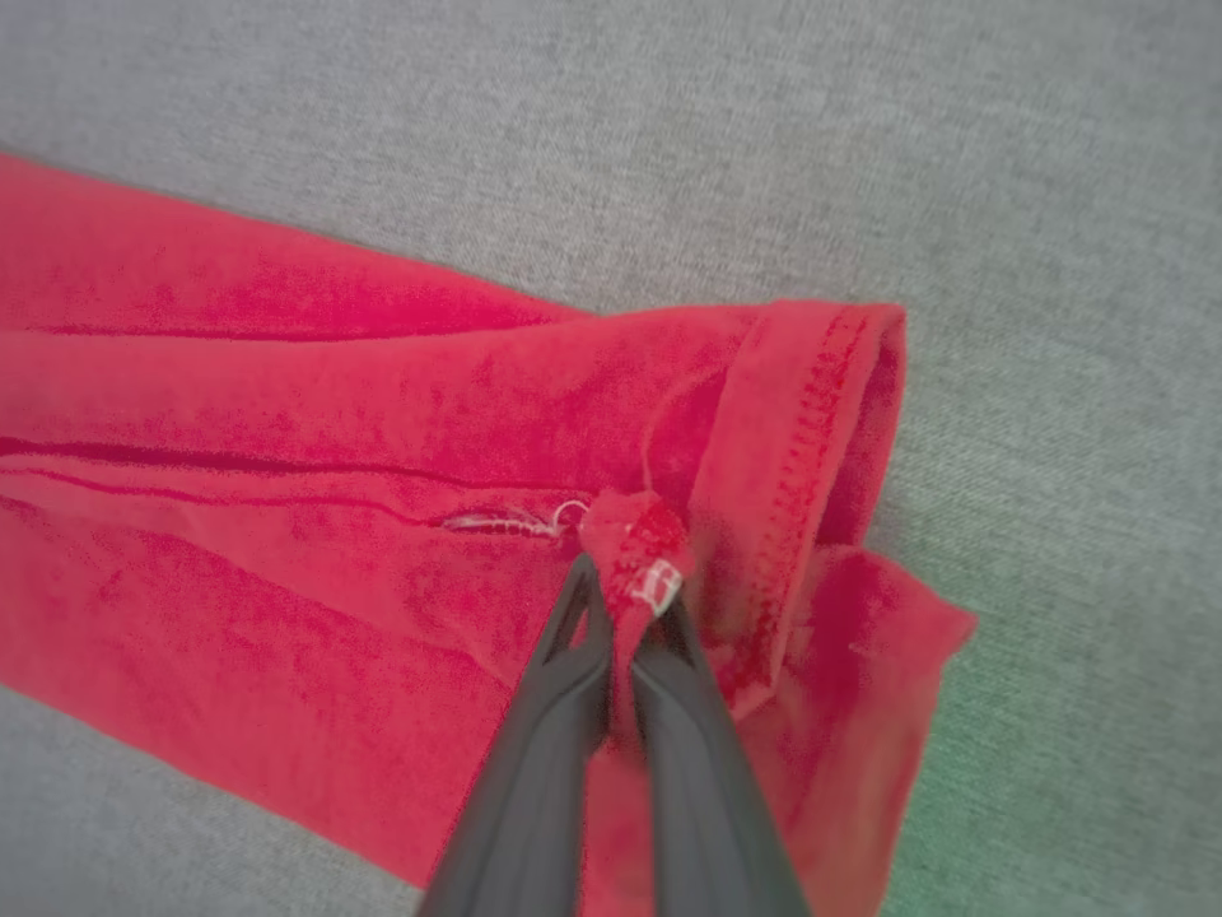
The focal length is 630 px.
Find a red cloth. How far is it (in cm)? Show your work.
Position in the image: (214, 454)
Endpoints: (304, 824), (404, 259)
Span in pixels = √((404 − 304)² + (824 − 259)²) = 574 px
Physical span ≈ 12.3 cm
Depth = focal length × physical span ÷ span in pixels = 630 × 12.3 ÷ 574 = 13.5 cm
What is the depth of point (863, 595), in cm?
10.7
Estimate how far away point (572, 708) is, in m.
0.069
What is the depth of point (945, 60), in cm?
13.1
